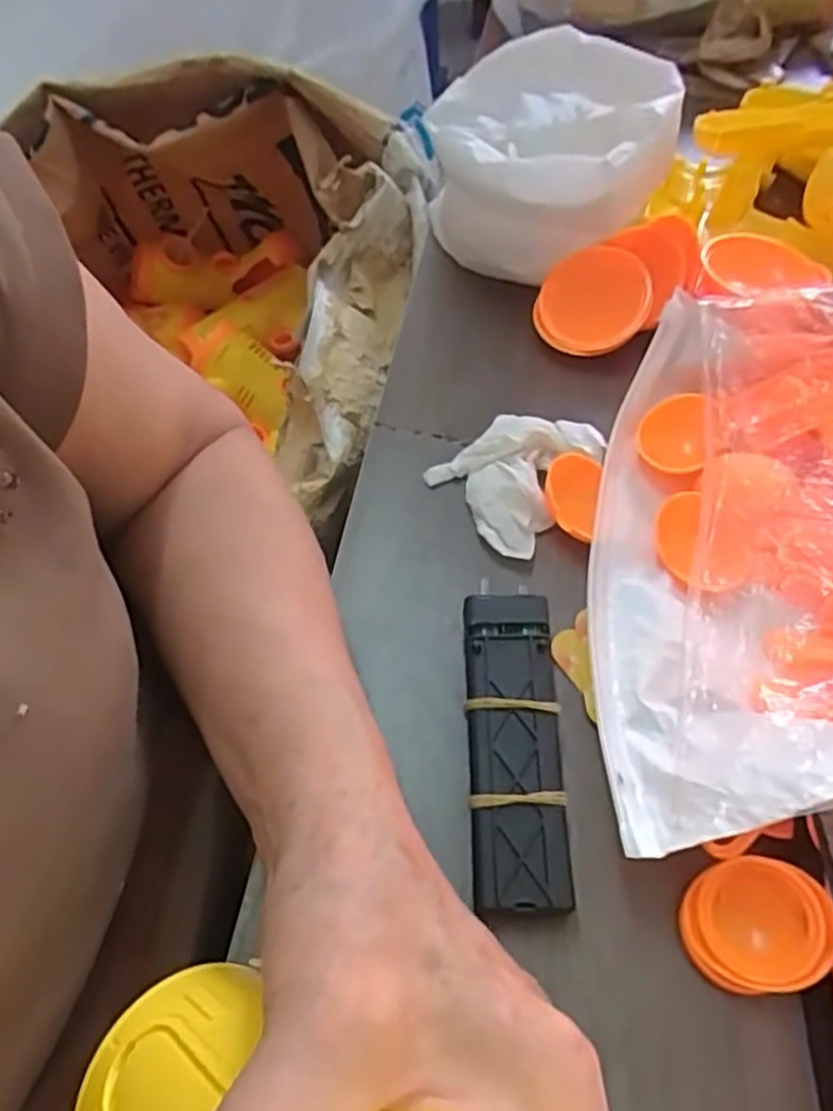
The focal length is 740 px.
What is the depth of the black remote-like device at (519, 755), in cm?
26.0
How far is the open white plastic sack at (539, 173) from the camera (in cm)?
40.2
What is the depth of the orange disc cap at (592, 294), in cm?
37.9
